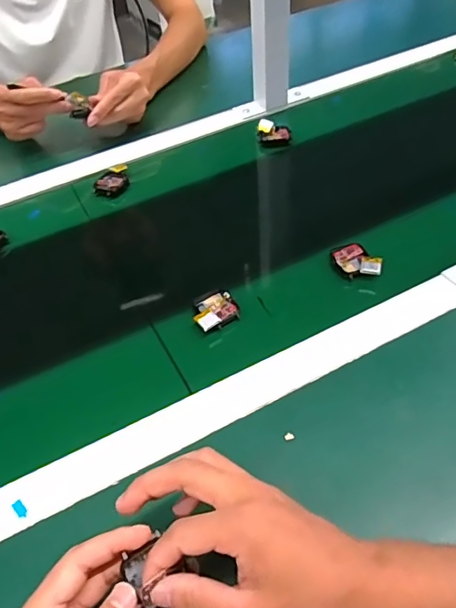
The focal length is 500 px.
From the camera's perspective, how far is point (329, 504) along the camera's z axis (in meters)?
0.366

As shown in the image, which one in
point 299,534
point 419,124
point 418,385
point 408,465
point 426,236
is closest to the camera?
point 299,534

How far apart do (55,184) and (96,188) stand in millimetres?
71

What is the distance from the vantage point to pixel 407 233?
688 mm

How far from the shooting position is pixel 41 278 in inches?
44.53

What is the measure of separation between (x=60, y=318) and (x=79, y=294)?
0.082 meters

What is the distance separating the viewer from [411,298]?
49.8 cm

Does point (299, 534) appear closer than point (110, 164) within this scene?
Yes

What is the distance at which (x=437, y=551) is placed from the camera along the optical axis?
292mm

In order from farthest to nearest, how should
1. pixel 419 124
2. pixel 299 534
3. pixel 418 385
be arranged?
pixel 419 124 > pixel 418 385 > pixel 299 534

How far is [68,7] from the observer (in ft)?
2.929

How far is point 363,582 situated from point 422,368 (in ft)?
0.725

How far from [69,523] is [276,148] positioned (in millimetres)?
552

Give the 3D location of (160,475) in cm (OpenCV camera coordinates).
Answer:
(-4.1, 10.5, 30.5)

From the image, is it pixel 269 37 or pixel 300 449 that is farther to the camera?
pixel 269 37

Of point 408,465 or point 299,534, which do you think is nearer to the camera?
point 299,534

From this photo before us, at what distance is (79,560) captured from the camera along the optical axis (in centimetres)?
28.4

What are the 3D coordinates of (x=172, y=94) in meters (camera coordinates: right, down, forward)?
(-0.100, -0.377, 0.902)

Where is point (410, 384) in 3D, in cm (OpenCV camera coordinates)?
(15.7, 7.0, 43.4)

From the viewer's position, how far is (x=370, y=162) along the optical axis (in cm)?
68.0

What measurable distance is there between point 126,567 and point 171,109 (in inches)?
31.19

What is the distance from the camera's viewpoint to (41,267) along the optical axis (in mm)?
1121

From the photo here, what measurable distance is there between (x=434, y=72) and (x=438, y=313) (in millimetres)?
537
